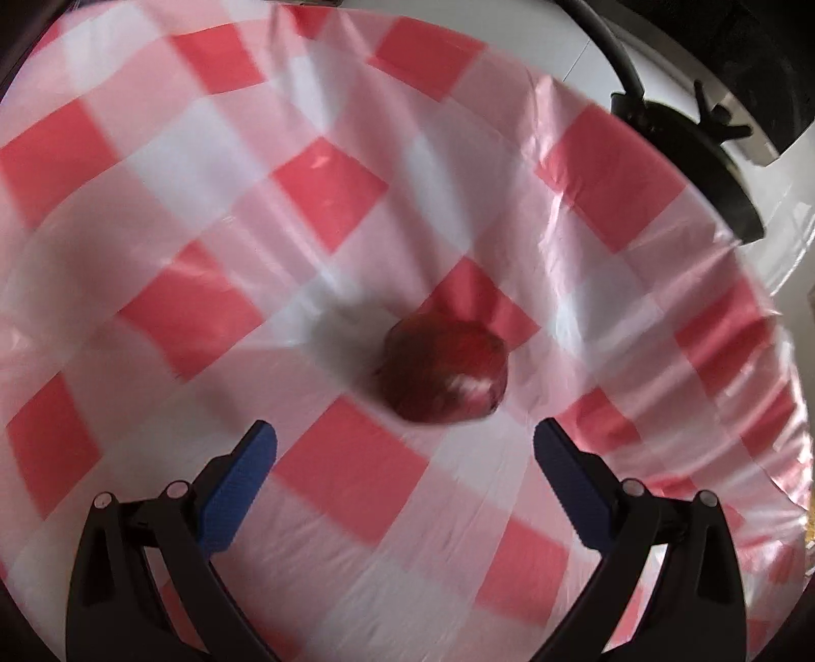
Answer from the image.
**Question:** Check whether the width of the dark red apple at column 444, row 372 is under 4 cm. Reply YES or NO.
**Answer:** NO

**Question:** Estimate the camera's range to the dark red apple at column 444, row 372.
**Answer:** 5.2 in

